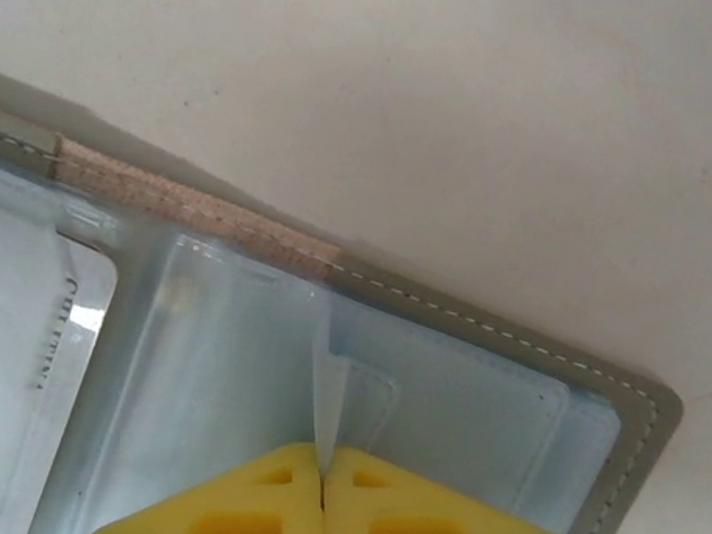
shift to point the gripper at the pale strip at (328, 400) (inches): 0.0 to the right and 0.4 up
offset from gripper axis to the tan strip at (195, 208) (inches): 0.8 to the left and 1.4 up
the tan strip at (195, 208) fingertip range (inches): 1.8
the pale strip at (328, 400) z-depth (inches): 3.7
